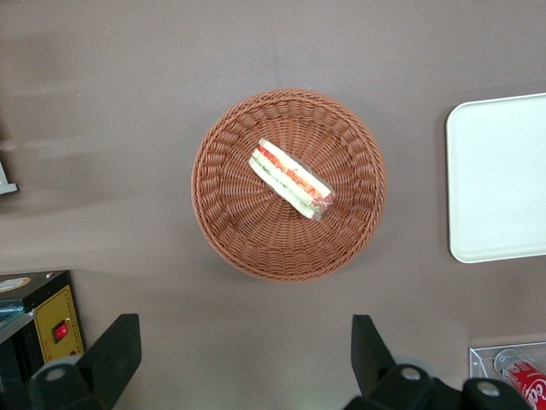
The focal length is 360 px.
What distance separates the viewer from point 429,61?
55.3cm

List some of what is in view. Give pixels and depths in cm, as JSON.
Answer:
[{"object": "basket", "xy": [226, 209], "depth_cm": 58.9}]

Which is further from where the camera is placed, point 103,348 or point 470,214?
point 470,214

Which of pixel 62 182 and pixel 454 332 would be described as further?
pixel 454 332

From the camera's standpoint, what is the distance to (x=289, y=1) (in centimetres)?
54.0

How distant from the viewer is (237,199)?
0.587 m

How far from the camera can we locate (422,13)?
54.0 cm

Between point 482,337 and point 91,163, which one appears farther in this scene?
point 482,337

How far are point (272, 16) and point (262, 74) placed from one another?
8.7cm

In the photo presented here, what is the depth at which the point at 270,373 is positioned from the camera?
661mm

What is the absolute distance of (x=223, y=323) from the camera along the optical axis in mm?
645

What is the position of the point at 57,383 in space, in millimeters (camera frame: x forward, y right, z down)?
(100, -60, 50)

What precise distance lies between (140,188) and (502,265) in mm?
630

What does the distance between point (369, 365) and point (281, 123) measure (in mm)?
480

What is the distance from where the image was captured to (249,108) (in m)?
0.515

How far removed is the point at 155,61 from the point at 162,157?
14.9cm

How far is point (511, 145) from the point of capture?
1.882 ft

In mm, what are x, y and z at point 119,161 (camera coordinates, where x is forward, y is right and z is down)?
(591, -252, -72)
